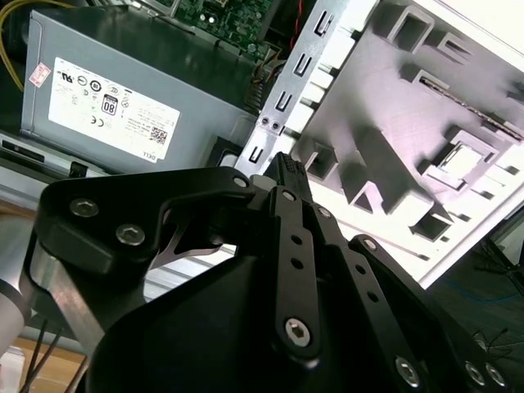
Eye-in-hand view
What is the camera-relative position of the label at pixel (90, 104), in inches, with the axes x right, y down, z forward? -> [-4.2, -2.2, 8.0]
